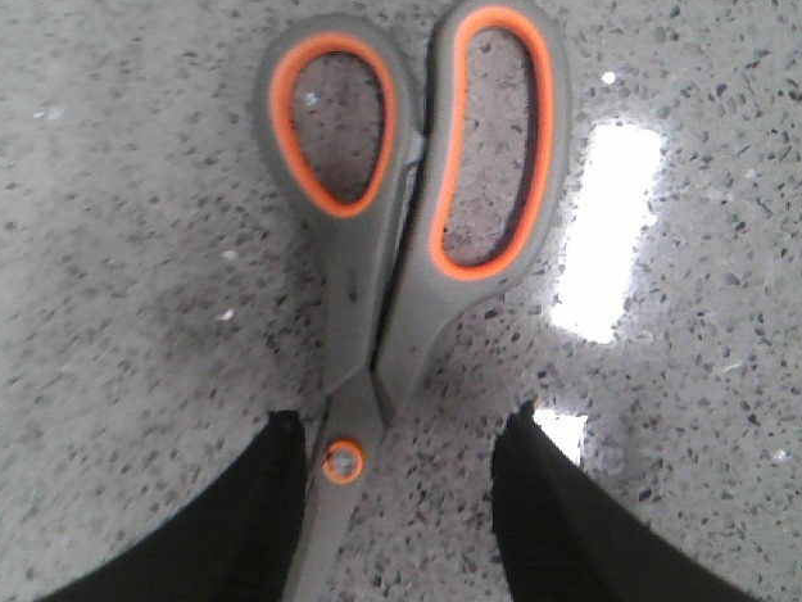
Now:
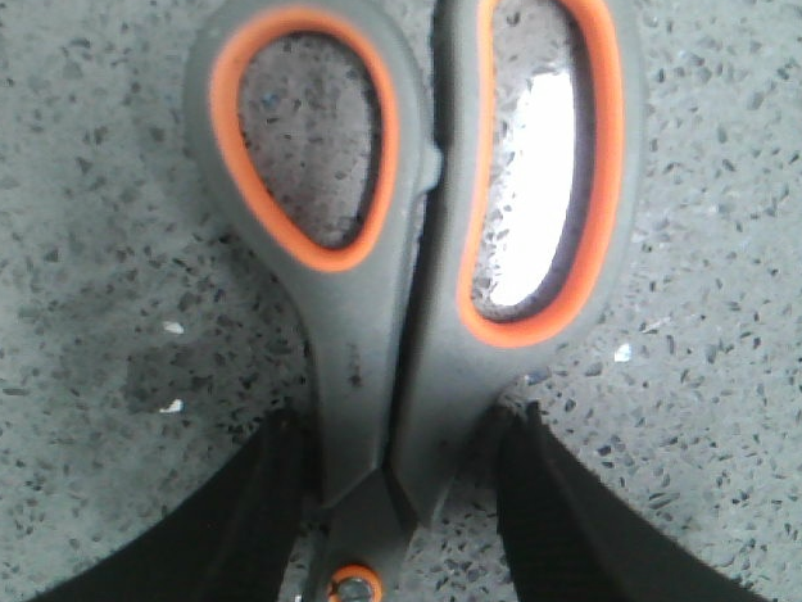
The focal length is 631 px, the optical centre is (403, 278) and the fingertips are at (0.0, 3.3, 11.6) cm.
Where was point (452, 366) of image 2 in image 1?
[422, 291]
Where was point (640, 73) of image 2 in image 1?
[568, 86]
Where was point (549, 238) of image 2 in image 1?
[504, 207]
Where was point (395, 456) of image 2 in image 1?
[378, 358]
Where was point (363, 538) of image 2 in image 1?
[352, 420]
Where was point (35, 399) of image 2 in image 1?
[132, 302]
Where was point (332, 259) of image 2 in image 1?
[344, 209]
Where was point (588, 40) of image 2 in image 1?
[534, 63]
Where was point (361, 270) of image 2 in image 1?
[362, 217]
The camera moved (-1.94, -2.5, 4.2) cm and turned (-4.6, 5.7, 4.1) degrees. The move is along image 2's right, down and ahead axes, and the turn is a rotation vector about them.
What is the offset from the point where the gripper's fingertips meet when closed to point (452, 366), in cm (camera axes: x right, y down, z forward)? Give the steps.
Same point in image 1: (422, 291)
Lens distortion: small
Without the rotation = (422, 291) rotated by (4.6, -5.7, -4.1) degrees = (358, 241)
Shift in y = 241 - 366 = -125 px
Pixels from centre = 241 - 278 = -37 px
Depth = (focal length · move down - pixels from centre · move ahead) / shift = (631 · (-2.5) - (-37) · 4.2) / (-125) = (-1577.5 - (-155.4)) / (-125) = -1422.1 / (-125) = 11.4 cm
Right of the camera = (x - centre x) · depth / focal length = (452 - 403) · 11.4 / 631 = 0.9 cm
Down from the camera = (y - centre y) · depth / focal length = (366 - 278) · 11.4 / 631 = 1.6 cm
Offset = (right, down, depth) - fingertips = (0.9, 1.6, 11.4) - (0.0, 3.3, 11.6) = (0.9, -1.7, -0.2) cm
Would the fingertips close on that exact spot? maybe
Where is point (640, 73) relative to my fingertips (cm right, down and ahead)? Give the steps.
Same point in image 1: (568, 86)
Lens distortion: small
Without the rotation = (568, 86) rotated by (4.6, -5.7, -4.1) degrees = (490, 24)
Shift in x = 490 - 640 = -150 px
Pixels from centre = 490 - 403 = 87 px
Depth = (focal length · move right - pixels from centre · move ahead) / shift = (631 · (-1.94) - 87 · 4.2) / (-150) = (-1224.14 - 365.4) / (-150) = -1589.54 / (-150) = 10.6 cm
Right of the camera = (x - centre x) · depth / focal length = (640 - 403) · 10.6 / 631 = 4.0 cm
Down from the camera = (y - centre y) · depth / focal length = (73 - 278) · 10.6 / 631 = -3.4 cm
Offset = (right, down, depth) - fingertips = (4.0, -3.4, 10.6) - (0.0, 3.3, 11.6) = (4.0, -6.7, -1.0) cm
Would the fingertips close on that exact spot? no
